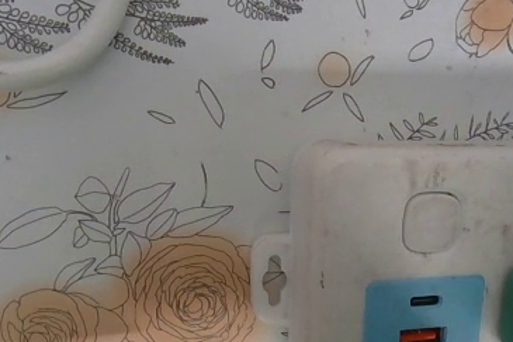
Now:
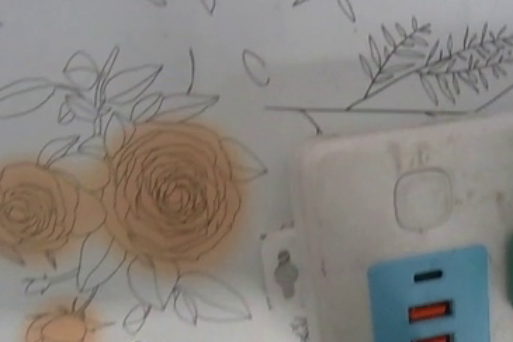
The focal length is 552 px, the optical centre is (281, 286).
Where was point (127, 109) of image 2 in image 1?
[141, 227]
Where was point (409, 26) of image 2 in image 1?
[416, 121]
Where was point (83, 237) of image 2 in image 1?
out of view
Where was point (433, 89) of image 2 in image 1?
hidden
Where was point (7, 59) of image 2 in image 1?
[17, 191]
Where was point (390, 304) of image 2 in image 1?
moved
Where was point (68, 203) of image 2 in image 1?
[88, 323]
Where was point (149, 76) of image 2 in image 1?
[162, 194]
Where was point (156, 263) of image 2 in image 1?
out of view
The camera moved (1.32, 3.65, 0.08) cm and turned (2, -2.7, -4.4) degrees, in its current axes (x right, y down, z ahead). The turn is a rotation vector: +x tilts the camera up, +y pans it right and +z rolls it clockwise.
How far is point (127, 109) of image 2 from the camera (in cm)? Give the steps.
Same point in image 1: (141, 227)
Lens distortion: small
Without the rotation = (141, 227) rotated by (-2, 2.7, 4.4) degrees = (173, 238)
Disparity in y = 238 - 109 = 129 px
Pixels from centre = 238 - 286 = -48 px
Depth = (focal length × move down - pixels from centre × move ahead) / disparity = (552 × 3.65 - (-48) × 0.08) / 129 = (2014.8 - (-3.84)) / 129 = 2018.64 / 129 = 15.6 cm
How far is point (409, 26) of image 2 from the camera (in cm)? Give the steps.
Same point in image 1: (416, 121)
Lens distortion: small
Without the rotation = (416, 121) rotated by (-2, 2.7, 4.4) degrees = (454, 152)
Disparity in y = 152 - 26 = 126 px
Pixels from centre = 152 - 286 = -134 px
Depth = (focal length × move down - pixels from centre × move ahead) / disparity = (552 × 3.65 - (-134) × 0.08) / 126 = (2014.8 - (-10.72)) / 126 = 2025.52 / 126 = 16.1 cm
